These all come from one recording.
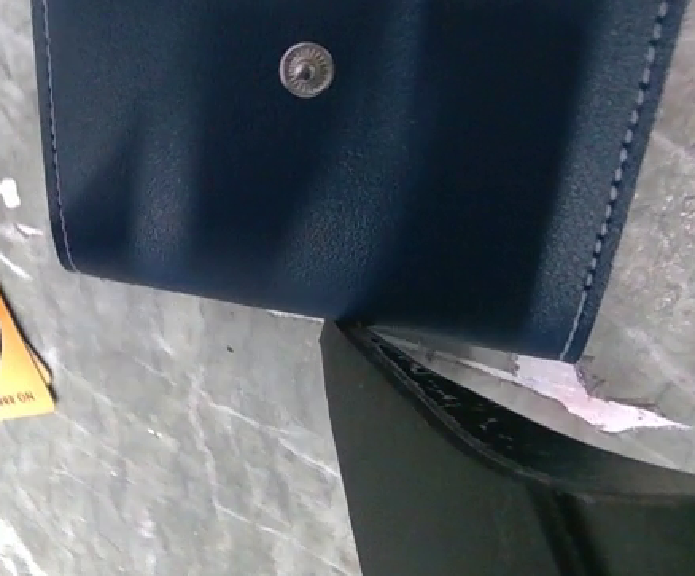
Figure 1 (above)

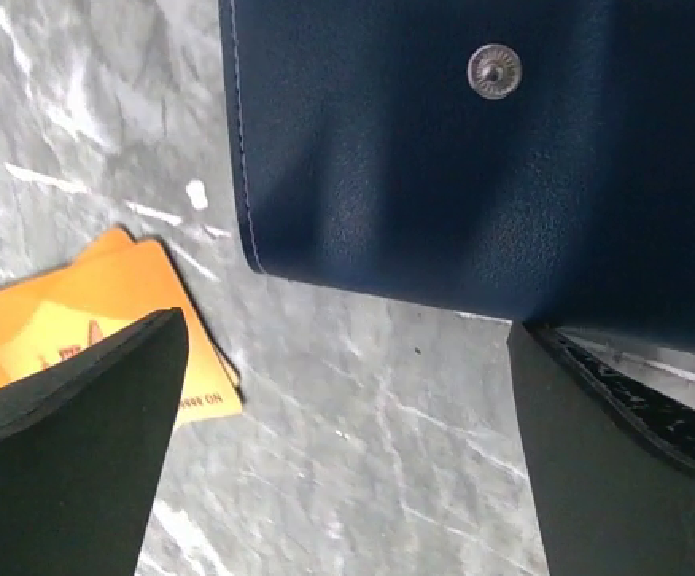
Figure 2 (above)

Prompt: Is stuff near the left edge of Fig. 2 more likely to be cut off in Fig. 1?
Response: yes

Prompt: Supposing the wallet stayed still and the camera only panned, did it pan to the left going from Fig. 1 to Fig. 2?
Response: yes

